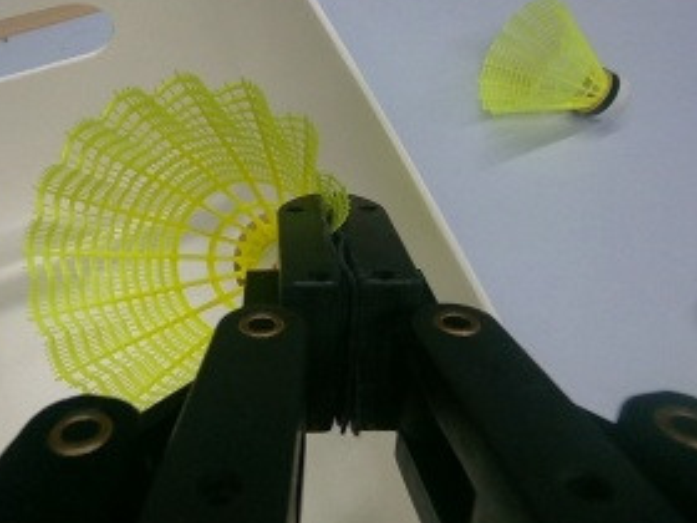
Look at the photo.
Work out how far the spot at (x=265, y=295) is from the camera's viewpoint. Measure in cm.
9.8
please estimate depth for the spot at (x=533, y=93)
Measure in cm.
31.6
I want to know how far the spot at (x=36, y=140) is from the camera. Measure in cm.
20.9
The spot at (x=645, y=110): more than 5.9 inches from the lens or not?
yes
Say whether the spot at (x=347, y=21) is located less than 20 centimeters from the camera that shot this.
no
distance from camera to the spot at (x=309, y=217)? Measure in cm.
11.2
